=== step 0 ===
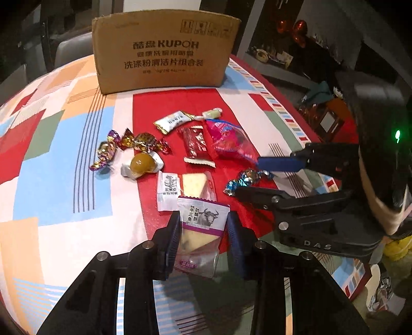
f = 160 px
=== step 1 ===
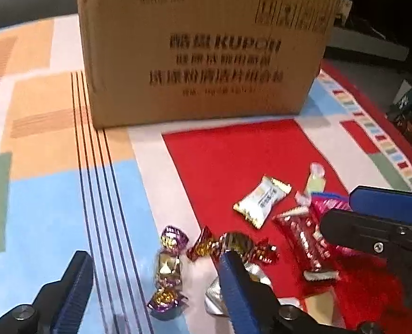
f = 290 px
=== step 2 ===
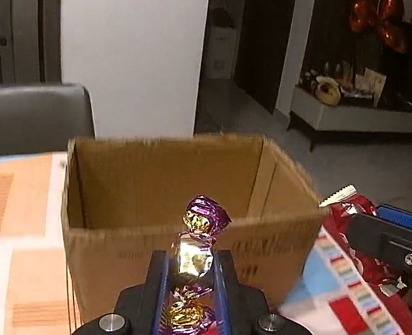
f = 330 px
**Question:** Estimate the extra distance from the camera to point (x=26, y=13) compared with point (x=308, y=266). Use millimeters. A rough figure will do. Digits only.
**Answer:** 718

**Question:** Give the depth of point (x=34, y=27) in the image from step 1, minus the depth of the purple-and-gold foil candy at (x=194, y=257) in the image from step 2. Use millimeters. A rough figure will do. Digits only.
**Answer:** 316

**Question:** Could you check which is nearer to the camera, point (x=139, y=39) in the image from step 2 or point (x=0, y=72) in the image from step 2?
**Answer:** point (x=139, y=39) in the image from step 2

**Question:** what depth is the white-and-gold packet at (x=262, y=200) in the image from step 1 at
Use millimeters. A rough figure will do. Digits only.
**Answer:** 222

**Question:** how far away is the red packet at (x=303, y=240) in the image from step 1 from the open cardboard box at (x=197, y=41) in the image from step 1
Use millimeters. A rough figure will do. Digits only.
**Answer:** 172

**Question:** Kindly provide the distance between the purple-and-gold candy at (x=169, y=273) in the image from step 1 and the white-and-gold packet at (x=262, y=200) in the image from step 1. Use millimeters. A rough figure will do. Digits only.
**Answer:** 95

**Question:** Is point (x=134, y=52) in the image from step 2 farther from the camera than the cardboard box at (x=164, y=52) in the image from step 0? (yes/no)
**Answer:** Yes

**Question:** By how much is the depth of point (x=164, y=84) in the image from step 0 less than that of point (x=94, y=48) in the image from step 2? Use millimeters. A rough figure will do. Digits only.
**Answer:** 961

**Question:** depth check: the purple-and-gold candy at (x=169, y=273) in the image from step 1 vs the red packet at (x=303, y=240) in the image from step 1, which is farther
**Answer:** red packet

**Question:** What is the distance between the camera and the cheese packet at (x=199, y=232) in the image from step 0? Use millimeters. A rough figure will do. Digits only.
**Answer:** 112

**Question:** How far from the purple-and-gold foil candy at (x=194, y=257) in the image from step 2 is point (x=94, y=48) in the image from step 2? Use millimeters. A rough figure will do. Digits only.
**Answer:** 1281

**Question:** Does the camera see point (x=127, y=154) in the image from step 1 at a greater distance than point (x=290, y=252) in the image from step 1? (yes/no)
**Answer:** Yes

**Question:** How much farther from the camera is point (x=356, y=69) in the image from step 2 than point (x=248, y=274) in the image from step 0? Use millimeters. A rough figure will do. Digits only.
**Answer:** 2415

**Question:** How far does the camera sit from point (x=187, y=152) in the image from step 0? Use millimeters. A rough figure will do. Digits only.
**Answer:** 173

